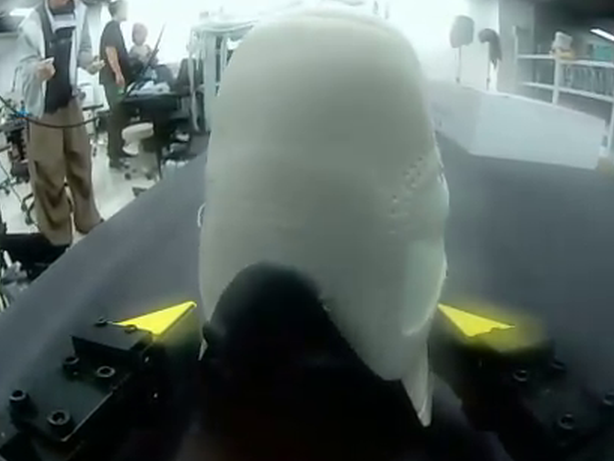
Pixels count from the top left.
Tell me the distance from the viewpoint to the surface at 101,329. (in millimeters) In this image, the depth of the surface at 101,329 is roughly 71 mm.
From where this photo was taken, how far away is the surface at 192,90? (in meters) Looking through the camera, the surface at 192,90 is about 1.943 m away.
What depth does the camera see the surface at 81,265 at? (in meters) The depth of the surface at 81,265 is 0.176 m.
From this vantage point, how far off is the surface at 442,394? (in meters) The depth of the surface at 442,394 is 0.101 m.
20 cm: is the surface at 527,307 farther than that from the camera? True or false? false
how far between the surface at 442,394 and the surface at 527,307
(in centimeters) The surface at 442,394 and the surface at 527,307 are 8.2 cm apart.
